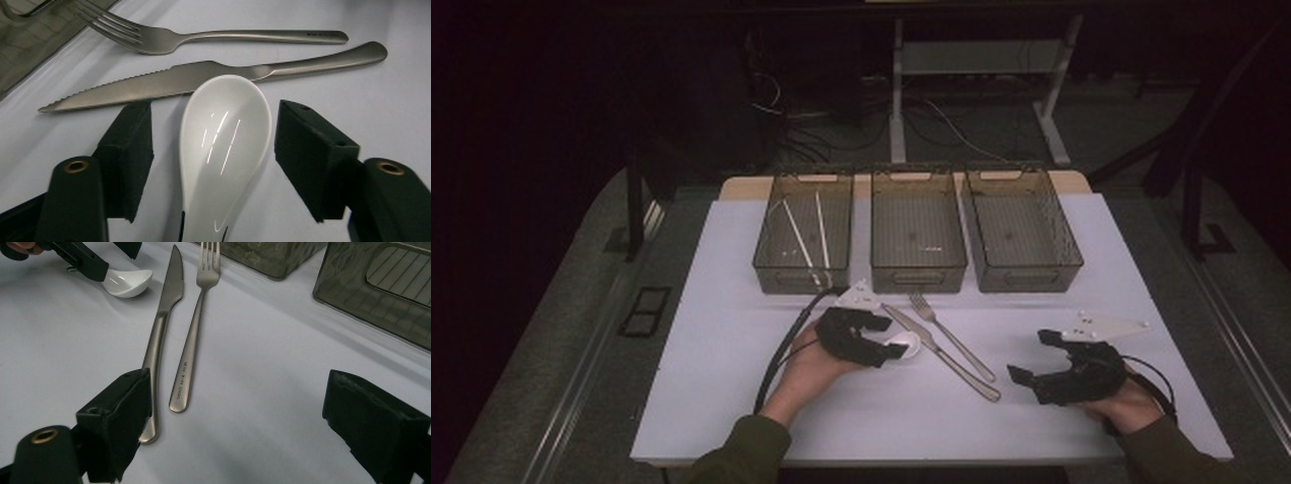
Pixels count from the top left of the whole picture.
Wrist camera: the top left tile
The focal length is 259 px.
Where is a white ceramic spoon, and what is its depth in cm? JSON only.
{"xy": [226, 139], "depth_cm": 11.5}
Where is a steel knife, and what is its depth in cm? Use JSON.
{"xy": [178, 79], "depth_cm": 14.8}
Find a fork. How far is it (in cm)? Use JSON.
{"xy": [208, 36], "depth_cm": 17.1}
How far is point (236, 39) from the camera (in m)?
0.18
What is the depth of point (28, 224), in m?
0.06
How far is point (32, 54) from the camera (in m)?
0.13
